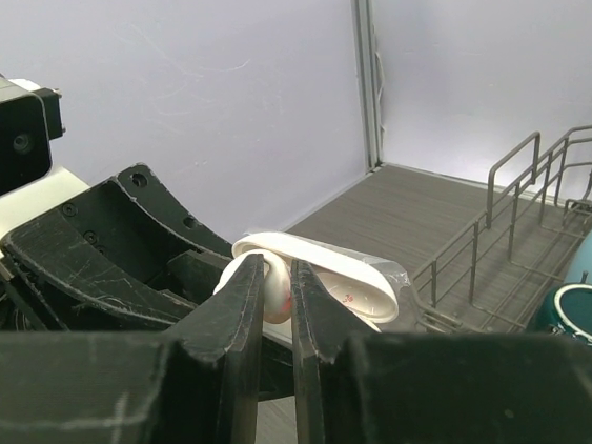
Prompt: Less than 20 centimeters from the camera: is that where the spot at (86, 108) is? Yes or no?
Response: no

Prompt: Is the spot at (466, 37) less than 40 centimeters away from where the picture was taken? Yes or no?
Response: no

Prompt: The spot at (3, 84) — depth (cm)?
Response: 16.2 centimeters

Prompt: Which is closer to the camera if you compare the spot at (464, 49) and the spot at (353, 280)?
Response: the spot at (353, 280)

